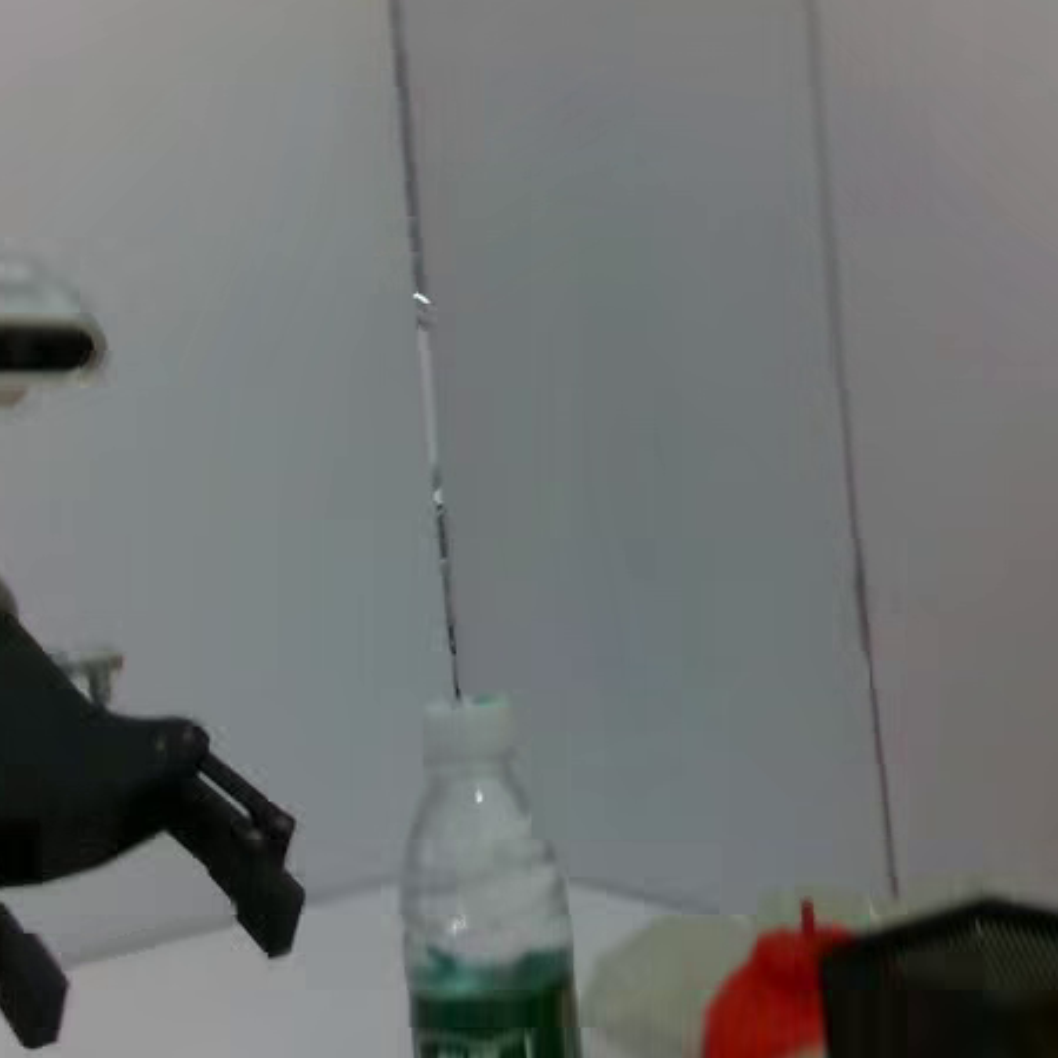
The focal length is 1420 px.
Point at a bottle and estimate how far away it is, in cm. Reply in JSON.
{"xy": [483, 901], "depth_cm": 48.4}
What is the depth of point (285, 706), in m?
1.004
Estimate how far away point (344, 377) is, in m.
1.048
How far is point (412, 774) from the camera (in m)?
1.056
